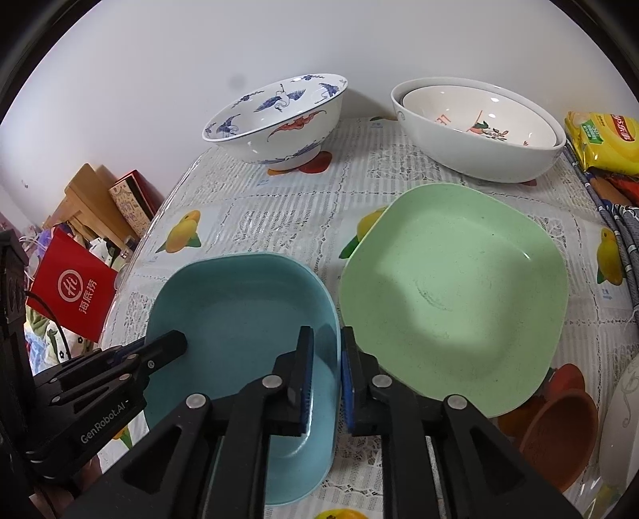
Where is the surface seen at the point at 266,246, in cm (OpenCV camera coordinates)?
(-5.1, -2.3, 21.3)

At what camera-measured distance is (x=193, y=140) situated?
0.390m

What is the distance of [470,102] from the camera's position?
218 millimetres

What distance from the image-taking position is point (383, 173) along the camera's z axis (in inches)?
8.98

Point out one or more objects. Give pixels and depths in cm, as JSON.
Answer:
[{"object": "teal square plastic plate", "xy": [243, 331], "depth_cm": 14.3}, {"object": "nested white bowls", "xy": [478, 127], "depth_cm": 22.4}, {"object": "pale green square plate", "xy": [455, 308], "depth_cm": 14.6}]

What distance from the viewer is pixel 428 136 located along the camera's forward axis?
0.170m

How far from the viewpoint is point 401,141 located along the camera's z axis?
10.10 inches

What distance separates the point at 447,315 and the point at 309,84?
1.063 ft

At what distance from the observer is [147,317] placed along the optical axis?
210 millimetres

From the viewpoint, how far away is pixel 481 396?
0.371 feet

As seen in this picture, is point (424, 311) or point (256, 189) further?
point (256, 189)

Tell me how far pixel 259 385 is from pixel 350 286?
0.285 ft

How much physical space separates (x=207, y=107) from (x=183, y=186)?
6.06 inches

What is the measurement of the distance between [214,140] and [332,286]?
0.599 feet

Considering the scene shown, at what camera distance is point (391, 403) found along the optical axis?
0.066m

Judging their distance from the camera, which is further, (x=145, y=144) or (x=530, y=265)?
(x=145, y=144)

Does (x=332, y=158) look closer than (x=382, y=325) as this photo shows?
No

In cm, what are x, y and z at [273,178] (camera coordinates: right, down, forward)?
(-6.0, -10.9, 27.0)
